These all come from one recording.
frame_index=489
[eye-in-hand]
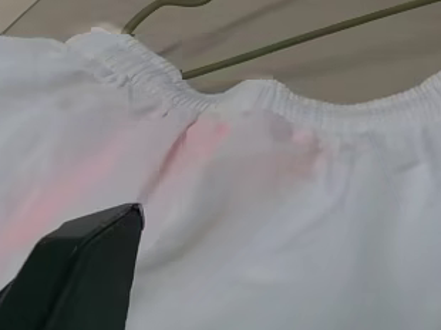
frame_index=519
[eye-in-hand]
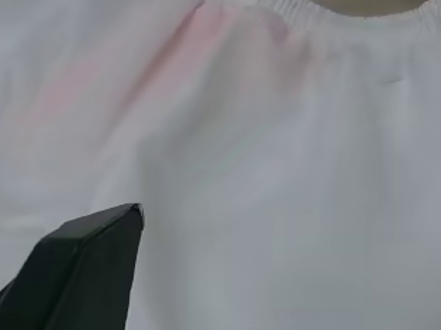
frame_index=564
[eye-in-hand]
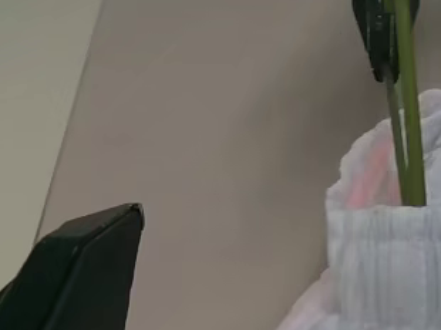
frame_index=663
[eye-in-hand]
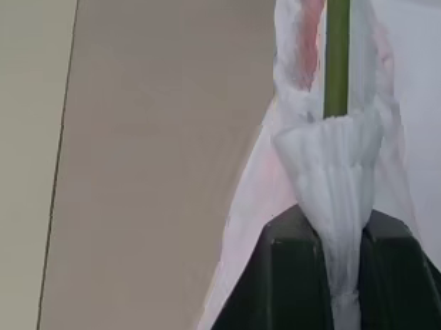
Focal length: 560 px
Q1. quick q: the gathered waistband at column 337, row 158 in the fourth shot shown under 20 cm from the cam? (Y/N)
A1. Y

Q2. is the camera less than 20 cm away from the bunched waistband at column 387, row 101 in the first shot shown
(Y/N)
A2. N

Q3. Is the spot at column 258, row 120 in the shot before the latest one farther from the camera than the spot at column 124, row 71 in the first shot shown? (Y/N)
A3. Y

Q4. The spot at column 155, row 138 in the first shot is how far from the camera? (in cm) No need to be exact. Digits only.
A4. 26

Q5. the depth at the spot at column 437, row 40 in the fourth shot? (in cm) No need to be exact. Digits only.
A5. 28

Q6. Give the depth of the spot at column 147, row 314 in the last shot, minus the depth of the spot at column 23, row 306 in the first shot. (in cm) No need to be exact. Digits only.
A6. 20

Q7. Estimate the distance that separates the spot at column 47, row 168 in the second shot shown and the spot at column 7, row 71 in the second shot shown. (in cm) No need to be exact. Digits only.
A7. 7

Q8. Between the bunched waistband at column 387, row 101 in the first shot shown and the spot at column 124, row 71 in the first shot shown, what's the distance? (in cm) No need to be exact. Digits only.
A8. 14

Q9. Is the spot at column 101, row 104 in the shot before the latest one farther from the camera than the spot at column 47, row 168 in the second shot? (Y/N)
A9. Y

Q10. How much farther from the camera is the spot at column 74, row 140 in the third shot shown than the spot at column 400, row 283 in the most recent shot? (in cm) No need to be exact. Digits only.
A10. 37

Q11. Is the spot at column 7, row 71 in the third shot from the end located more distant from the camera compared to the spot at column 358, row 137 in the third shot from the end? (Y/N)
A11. Y

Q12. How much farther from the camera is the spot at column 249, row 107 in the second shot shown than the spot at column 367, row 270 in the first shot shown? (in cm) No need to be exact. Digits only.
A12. 5

